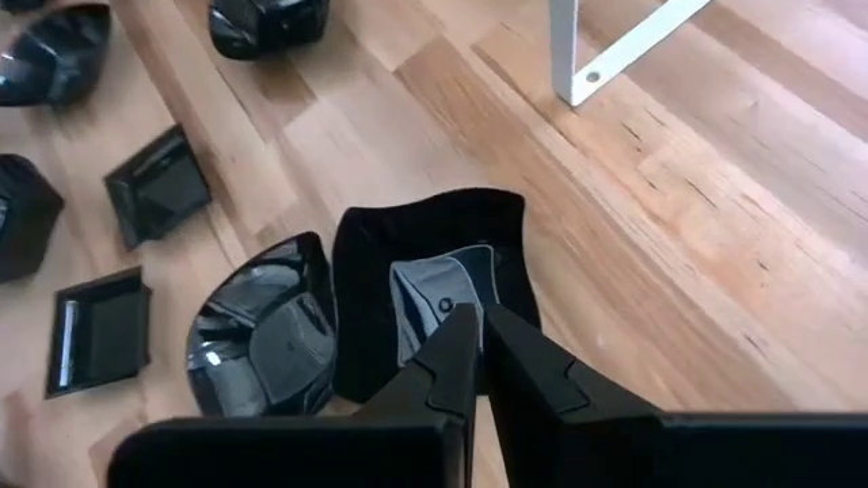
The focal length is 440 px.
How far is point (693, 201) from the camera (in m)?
0.207
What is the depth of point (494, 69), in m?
0.252
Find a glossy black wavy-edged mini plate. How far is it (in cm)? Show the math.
Location: (261, 340)
Endpoints: (193, 326), (334, 322)
Span in pixels = sqrt((334 - 193)^2 + (326 - 322)^2) = 141 px
Actual span ≈ 7.0 cm
Depth = focal length * actual span / span in pixels = 440 * 7.0 / 141 = 21.8 cm
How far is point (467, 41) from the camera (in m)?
0.262
